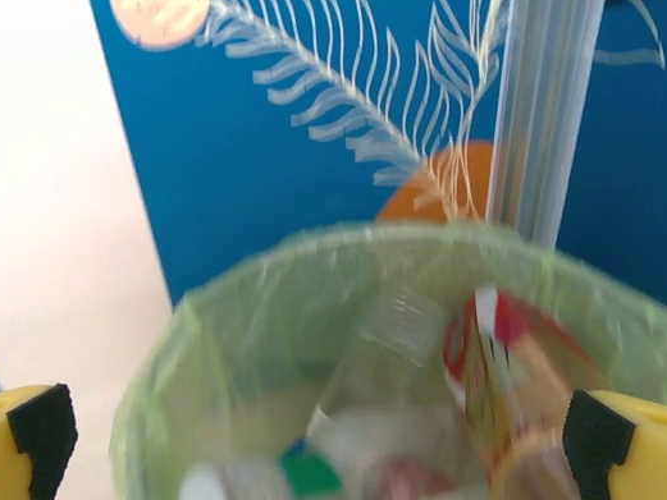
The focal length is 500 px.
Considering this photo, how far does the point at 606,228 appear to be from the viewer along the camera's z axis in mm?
339

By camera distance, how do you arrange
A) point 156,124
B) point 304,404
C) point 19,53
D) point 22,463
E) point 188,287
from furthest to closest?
point 304,404 → point 188,287 → point 156,124 → point 19,53 → point 22,463

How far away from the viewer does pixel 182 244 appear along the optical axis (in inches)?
12.83

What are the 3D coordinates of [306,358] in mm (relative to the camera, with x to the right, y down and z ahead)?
(-20, 78, 365)

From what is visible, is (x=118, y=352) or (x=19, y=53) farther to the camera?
(x=118, y=352)

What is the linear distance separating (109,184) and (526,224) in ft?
0.97

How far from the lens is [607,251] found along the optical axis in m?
0.34

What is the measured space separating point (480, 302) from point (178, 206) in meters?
0.19

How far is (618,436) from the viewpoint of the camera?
82mm

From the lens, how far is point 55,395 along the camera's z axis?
8.8cm

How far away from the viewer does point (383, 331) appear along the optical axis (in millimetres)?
372

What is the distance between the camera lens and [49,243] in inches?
11.58

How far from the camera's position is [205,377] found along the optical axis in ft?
0.89

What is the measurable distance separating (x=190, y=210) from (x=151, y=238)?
0.100 ft

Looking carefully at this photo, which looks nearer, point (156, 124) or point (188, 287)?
point (156, 124)

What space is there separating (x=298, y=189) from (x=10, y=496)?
27.3cm

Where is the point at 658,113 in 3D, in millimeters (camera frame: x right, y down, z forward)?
(182, -77, 284)

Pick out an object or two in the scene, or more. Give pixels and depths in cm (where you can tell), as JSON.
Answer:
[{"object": "plastic bottles", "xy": [385, 362]}, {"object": "bin", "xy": [168, 363], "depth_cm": 24.2}]
